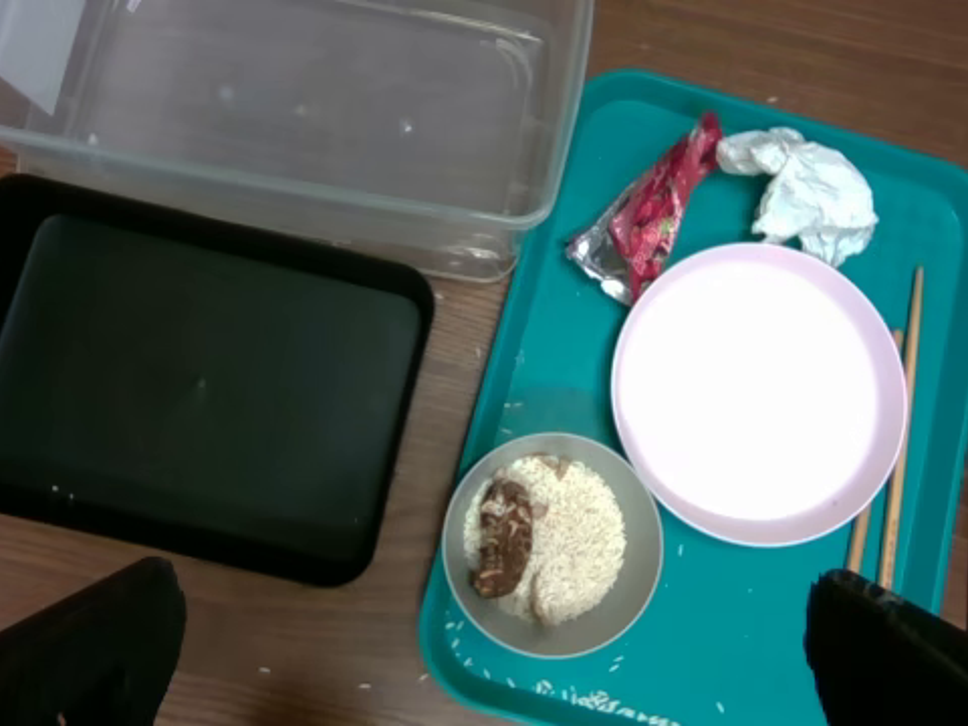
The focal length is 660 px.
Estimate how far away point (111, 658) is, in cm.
7.8
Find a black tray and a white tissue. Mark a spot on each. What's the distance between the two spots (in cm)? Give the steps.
Black tray: pixel (158, 396), depth ≈ 39.4 cm
White tissue: pixel (815, 202), depth ≈ 39.9 cm
Gap across the image ≈ 41.7 cm
Depth gap = 39.9 - 39.4 = 0.5 cm
Straight-line distance = sqrt(gap across the image^2 + depth gap^2) = sqrt(41.7^2 + 0.5^2) = 41.7 cm
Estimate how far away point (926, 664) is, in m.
0.070
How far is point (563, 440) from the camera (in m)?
0.377
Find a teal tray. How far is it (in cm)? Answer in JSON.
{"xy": [708, 656], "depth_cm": 39.3}
